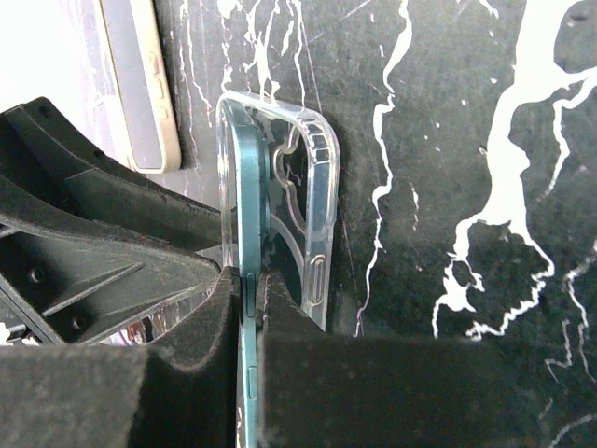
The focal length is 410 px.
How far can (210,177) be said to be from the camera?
223mm

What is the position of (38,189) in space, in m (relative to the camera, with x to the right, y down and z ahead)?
(-0.124, -0.017, 0.185)

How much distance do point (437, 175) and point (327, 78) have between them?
0.049m

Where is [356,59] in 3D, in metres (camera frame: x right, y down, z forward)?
(0.017, -0.048, 0.120)

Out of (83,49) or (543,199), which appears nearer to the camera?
(543,199)

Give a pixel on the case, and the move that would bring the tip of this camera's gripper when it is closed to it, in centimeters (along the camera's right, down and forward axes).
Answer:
(317, 206), offset (2.3, -2.5, -0.6)

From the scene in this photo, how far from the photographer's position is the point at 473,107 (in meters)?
0.096

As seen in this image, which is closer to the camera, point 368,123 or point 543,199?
point 543,199

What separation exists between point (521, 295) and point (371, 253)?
0.048 m

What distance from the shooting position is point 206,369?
6.5 cm

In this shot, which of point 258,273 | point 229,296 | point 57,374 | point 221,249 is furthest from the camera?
point 221,249

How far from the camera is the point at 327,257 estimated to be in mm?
153

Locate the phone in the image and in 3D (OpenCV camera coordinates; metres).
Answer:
[245,215], at (-0.016, -0.003, 0.123)

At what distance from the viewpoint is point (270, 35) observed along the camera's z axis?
149mm

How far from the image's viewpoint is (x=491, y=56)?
0.295ft

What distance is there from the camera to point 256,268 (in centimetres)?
13.2

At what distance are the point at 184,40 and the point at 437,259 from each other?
17.1 cm

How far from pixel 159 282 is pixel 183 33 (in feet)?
0.422

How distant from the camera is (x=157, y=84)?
0.231m
